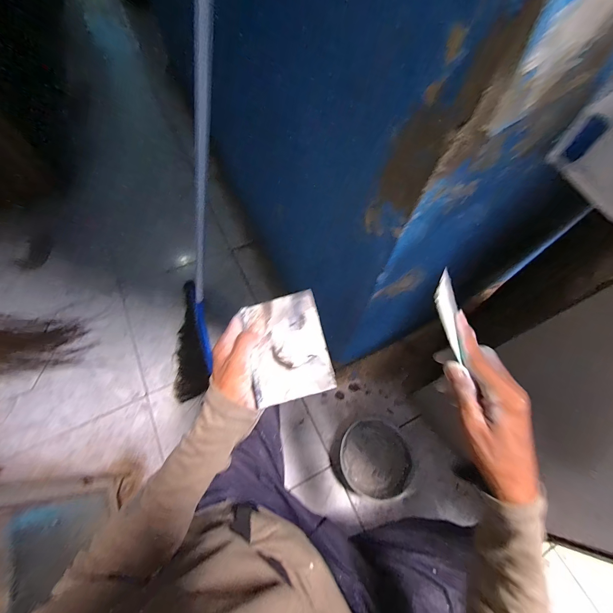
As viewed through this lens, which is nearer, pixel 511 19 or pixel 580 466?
pixel 511 19

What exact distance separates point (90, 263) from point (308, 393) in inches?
43.57

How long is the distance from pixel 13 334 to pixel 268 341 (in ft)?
3.429

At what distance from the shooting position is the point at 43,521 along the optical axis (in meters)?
0.474

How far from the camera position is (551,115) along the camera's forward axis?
233mm

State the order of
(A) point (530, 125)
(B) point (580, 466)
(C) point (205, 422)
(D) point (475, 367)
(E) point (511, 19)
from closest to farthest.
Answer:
(E) point (511, 19)
(A) point (530, 125)
(D) point (475, 367)
(C) point (205, 422)
(B) point (580, 466)

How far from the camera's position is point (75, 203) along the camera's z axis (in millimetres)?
1063

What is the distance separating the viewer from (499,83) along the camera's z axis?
0.175m

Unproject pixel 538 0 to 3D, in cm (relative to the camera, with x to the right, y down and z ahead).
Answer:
(11.5, -15.2, 14.4)

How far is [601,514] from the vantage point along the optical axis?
54.8 cm

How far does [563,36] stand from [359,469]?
2.772 feet

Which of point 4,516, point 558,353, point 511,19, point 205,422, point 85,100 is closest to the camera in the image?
point 511,19

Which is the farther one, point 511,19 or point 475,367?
point 475,367

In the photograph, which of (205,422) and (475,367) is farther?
(205,422)

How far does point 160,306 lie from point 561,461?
1.149 metres

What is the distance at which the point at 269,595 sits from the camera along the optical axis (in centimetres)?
32.3

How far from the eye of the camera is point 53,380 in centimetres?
86.7

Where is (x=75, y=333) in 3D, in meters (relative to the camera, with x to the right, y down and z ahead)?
(-0.741, 0.088, 0.931)

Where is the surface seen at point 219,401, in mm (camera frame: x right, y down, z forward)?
(-93, 101, 308)

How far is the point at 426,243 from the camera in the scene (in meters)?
0.373

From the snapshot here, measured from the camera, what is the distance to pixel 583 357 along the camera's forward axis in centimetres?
63.1

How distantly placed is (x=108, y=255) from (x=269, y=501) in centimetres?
101.5

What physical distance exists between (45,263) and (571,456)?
1.633m
